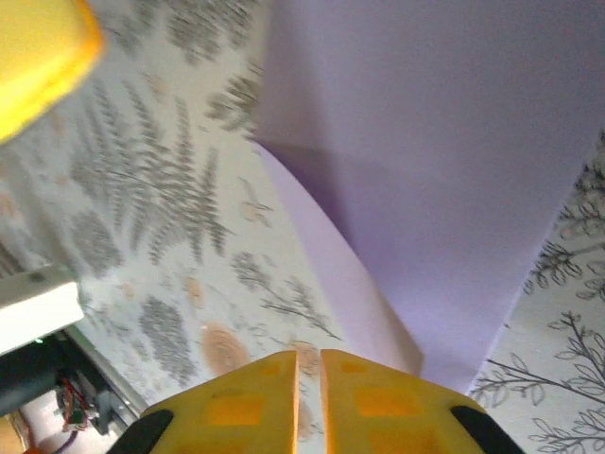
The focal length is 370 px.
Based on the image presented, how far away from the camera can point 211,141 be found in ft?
0.51

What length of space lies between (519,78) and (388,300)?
0.07m

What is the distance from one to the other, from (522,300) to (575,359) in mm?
19

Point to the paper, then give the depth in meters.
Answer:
(444, 142), 0.098 meters

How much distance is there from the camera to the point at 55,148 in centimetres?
25.7

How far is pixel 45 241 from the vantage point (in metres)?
0.33

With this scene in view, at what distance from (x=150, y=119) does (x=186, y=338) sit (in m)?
0.12

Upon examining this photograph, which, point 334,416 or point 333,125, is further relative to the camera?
point 333,125

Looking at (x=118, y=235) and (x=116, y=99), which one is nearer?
(x=116, y=99)

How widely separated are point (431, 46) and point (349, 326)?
0.10 meters

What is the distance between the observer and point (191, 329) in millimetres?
210

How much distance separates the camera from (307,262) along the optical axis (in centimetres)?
14.0

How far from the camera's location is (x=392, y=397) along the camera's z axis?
7.1 centimetres

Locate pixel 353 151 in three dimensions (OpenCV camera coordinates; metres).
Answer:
(0.015, -0.023, 0.115)

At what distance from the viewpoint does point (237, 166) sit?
5.86 inches

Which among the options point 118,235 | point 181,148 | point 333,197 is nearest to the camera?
point 333,197

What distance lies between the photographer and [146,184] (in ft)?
0.64

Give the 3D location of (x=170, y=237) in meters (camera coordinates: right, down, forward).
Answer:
(-0.071, 0.006, 0.196)
